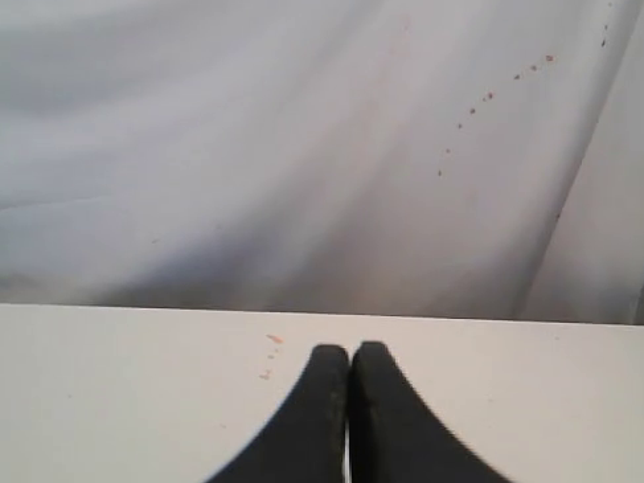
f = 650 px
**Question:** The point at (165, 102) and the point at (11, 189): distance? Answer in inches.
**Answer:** 8.3

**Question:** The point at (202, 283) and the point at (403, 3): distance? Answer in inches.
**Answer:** 17.0

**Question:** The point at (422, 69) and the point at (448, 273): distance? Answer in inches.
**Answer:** 11.5

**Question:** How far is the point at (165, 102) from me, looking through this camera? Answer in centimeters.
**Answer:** 78.2

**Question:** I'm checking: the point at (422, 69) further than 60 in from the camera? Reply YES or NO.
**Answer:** NO

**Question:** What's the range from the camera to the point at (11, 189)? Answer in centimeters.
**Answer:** 79.5

